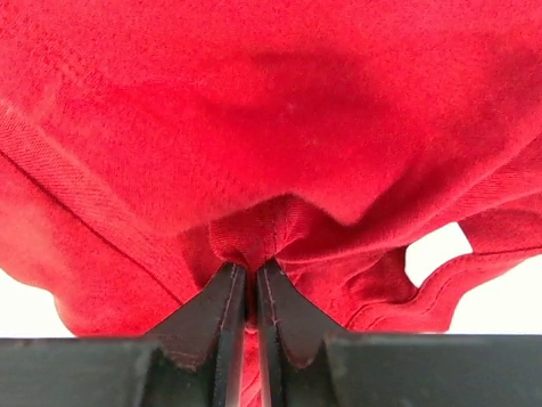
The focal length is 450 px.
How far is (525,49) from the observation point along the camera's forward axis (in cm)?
13.0

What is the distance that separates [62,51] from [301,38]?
6.6 cm

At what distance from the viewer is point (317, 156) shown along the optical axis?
0.140 m

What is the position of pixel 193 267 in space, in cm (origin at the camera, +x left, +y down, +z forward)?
(3.0, 2.4, 17.0)

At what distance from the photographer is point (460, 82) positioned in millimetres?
135

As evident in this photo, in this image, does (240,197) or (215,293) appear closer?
(215,293)

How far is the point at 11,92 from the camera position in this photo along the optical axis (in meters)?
0.122

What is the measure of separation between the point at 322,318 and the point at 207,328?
0.023 m

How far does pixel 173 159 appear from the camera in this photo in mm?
135

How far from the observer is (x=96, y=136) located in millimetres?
131

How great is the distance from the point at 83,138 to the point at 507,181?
0.450 feet

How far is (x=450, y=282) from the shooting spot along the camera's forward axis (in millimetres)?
183

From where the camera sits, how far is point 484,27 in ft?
0.412

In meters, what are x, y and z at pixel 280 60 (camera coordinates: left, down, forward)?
(-0.003, -0.040, 0.127)

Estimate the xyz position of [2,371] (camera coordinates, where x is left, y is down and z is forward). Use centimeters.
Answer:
(2.0, 1.2, 3.2)

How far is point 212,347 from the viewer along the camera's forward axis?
0.255 feet

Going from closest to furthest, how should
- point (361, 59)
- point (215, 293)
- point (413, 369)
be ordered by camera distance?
point (413, 369)
point (215, 293)
point (361, 59)

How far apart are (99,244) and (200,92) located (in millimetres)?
71

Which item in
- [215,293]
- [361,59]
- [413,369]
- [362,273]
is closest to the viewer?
[413,369]

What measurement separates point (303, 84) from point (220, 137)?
29 mm

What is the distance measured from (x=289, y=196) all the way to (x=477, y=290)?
112mm

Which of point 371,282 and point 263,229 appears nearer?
point 263,229

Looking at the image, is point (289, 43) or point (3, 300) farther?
point (3, 300)
